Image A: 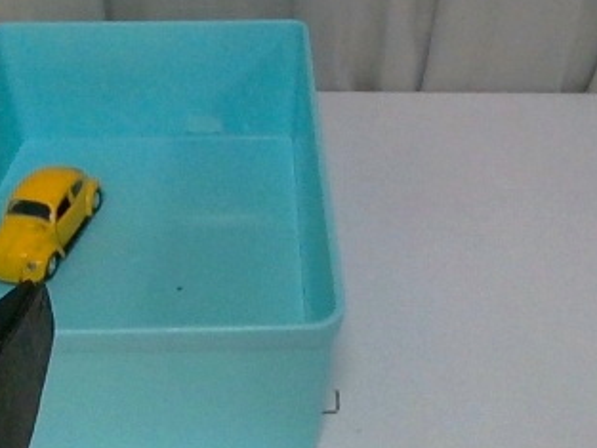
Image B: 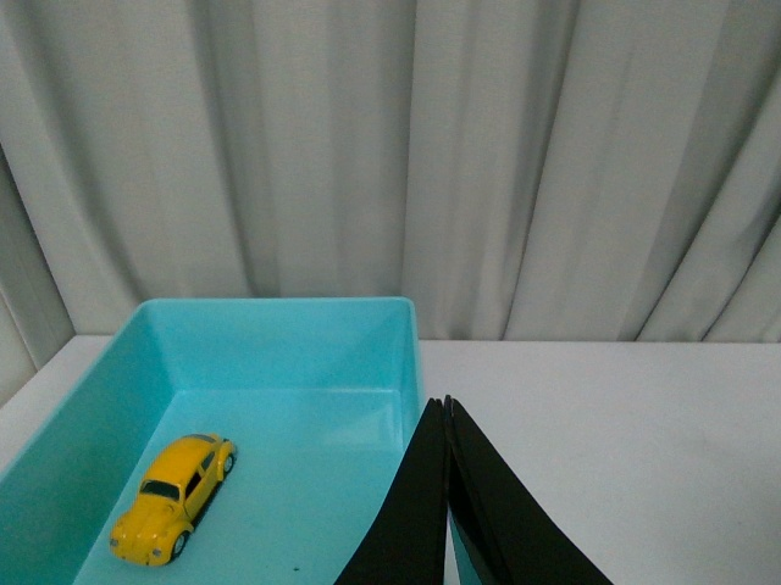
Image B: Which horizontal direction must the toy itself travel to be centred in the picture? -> Right.
